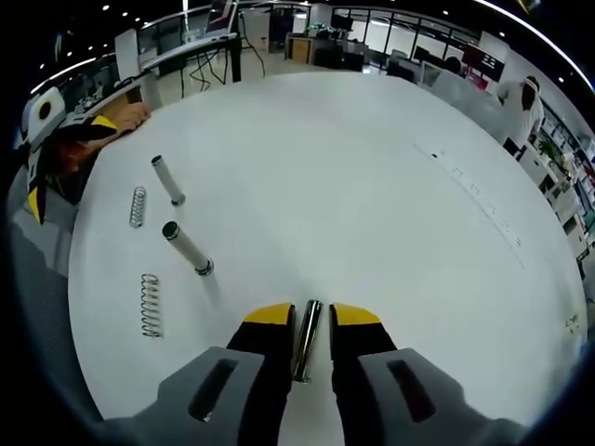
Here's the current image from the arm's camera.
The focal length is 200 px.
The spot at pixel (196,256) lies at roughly 12.2 cm from the camera.
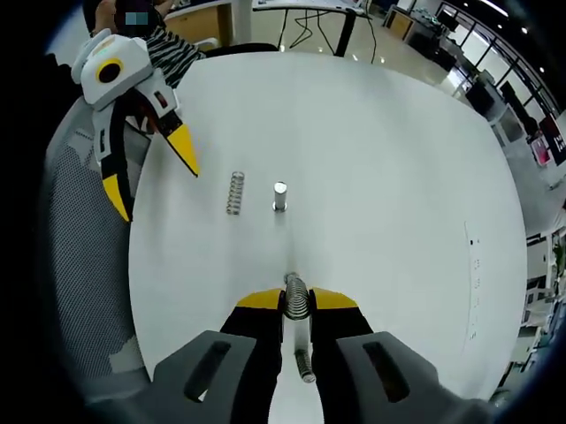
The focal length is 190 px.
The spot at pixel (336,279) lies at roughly 20.3 cm from the camera.
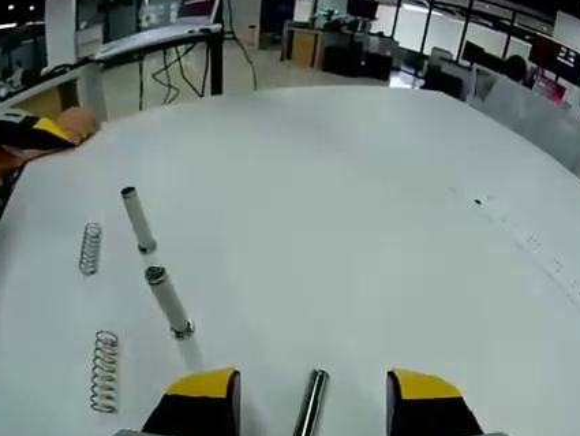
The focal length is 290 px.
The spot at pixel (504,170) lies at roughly 42.0 cm from the camera.
